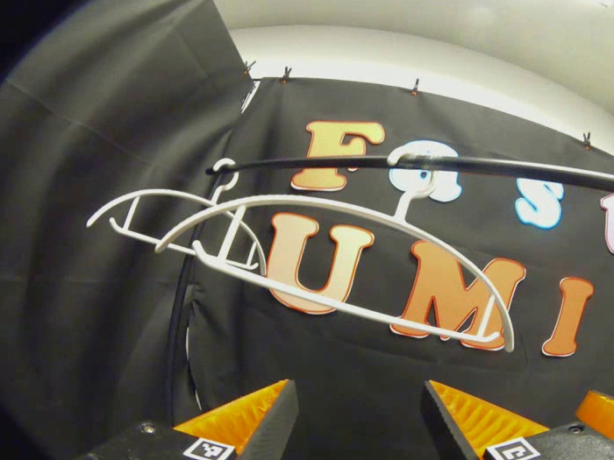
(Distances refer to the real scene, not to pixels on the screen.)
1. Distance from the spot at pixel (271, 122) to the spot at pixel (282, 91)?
The spot at pixel (282, 91) and the spot at pixel (271, 122) are 0.201 m apart.
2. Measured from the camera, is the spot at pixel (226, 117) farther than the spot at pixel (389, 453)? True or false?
true
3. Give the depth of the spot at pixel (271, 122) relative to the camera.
From the viewpoint of this photo, the spot at pixel (271, 122) is 1.078 m away.
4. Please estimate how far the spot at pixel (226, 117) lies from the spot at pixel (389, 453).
The 3D distance between the spot at pixel (226, 117) and the spot at pixel (389, 453) comes to 1.468 m.
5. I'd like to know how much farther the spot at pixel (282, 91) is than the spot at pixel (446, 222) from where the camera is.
Relative to the camera, the spot at pixel (282, 91) is deeper than the spot at pixel (446, 222) by 0.331 m.
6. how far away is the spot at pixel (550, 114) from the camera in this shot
The photo places the spot at pixel (550, 114) at a depth of 1.116 m.
